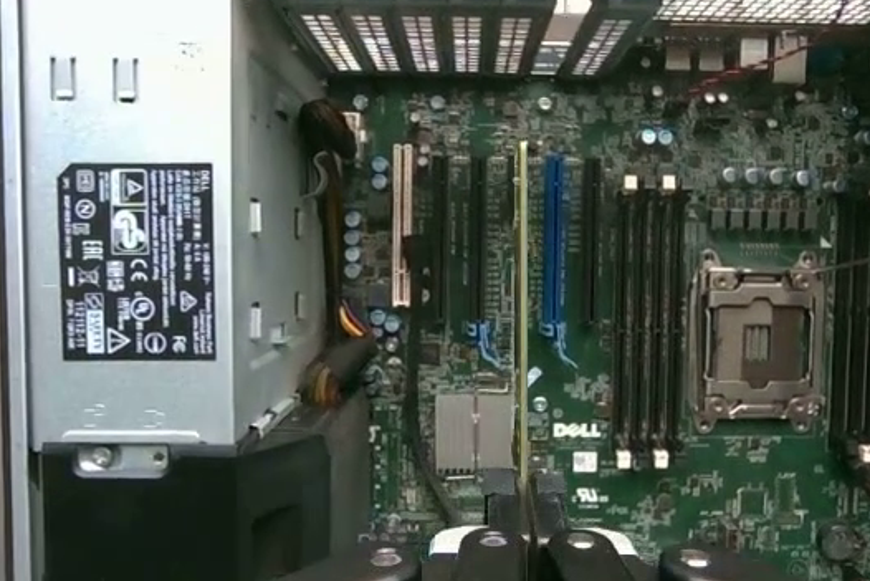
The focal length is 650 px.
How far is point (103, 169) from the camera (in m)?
0.208
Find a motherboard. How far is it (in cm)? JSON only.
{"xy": [721, 235], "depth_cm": 36.2}
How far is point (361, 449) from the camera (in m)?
0.310
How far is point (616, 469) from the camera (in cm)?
36.5
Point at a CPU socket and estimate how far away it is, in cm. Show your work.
Position in the image: (758, 328)
Endpoints: (755, 417), (758, 269)
Size in pixels = sqrt((758 - 755)^2 + (417 - 269)^2) = 148 px
True size: about 8.2 cm
Depth = focal length * true size / size in pixels = 650 * 8.2 / 148 = 36.0 cm
